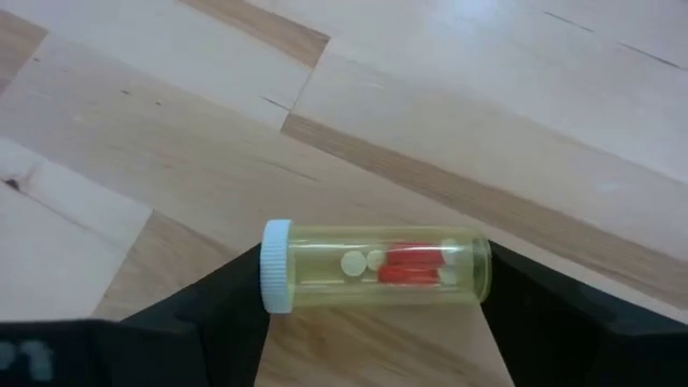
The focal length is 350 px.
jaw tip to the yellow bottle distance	17 millimetres.
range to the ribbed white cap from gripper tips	34 millimetres.
